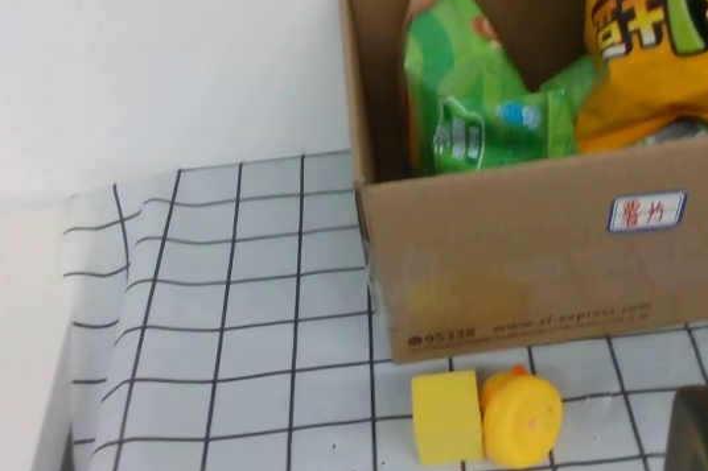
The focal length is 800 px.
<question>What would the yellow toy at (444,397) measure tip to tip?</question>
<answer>4.9 centimeters</answer>
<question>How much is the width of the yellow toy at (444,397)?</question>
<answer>3.5 centimeters</answer>
